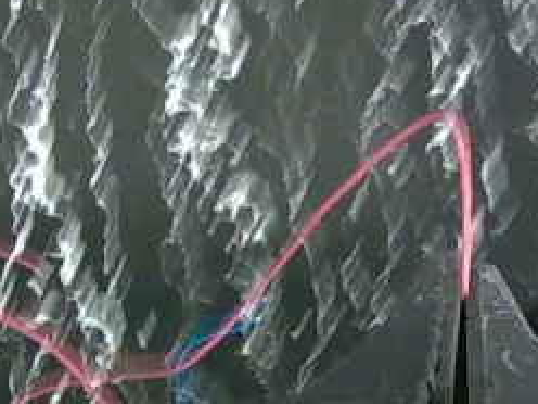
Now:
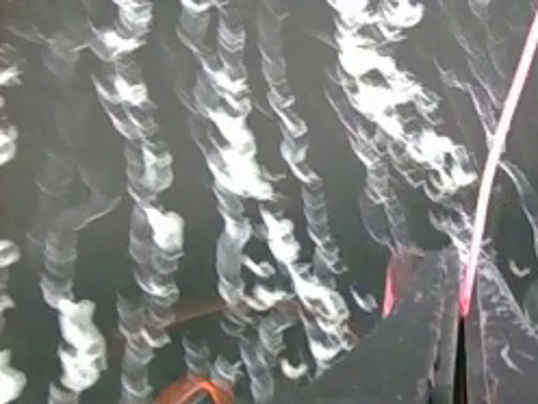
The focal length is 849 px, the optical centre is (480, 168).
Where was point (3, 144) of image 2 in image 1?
out of view
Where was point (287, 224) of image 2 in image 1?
[76, 248]
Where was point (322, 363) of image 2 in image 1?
[86, 394]
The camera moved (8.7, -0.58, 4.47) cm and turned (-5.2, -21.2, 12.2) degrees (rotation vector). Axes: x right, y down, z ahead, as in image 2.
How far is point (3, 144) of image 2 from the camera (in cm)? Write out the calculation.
Match in image 1: out of view, so can't triangulate
Depth ≈ 53.8 cm
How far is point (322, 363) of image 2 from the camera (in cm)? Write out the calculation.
Match in image 1: (86, 394)
Lens distortion: small
Corrected for the turn = (86, 394) rotated by (5.2, 21.2, -12.2) degrees = (469, 336)
Shift in x = 469 − 322 = 147 px
Pixels from centre = 469 − 480 = -11 px
Depth = (focal length × move right − pixels from centre × move ahead) ÷ shift = (849 × 8.7 − (-11) × 4.47) ÷ 147 = (7386.3 − (-49.17)) ÷ 147 = 7435.47 ÷ 147 = 50.6 cm
